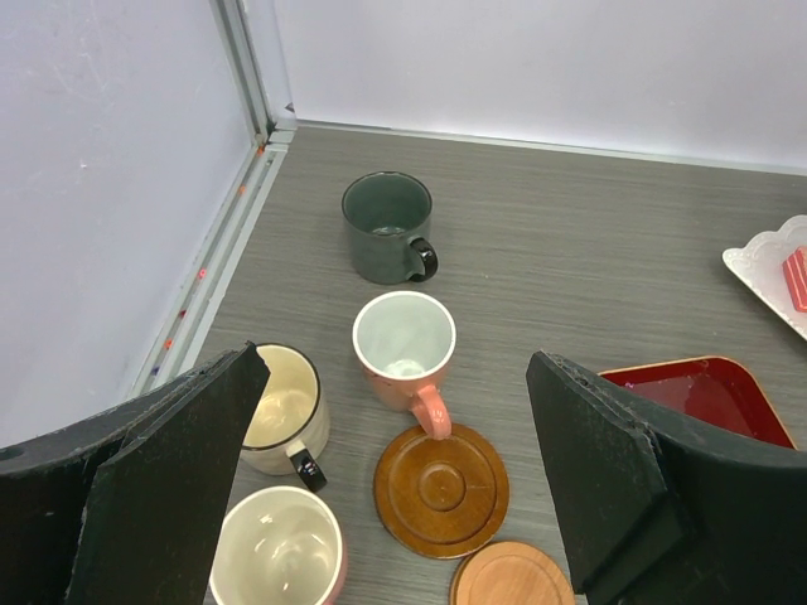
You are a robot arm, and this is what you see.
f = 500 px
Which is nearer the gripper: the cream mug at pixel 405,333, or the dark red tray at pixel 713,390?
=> cream mug
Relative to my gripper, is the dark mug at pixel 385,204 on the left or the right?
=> left
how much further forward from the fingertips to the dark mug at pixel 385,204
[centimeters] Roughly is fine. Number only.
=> 35
